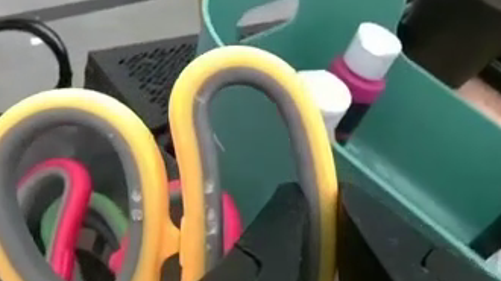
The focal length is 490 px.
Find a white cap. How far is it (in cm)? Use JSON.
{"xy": [374, 49], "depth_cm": 27.2}
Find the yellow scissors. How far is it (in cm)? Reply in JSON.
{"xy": [228, 66], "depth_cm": 10.6}
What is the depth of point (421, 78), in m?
0.32
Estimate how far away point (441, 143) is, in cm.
32.9
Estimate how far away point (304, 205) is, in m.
0.09
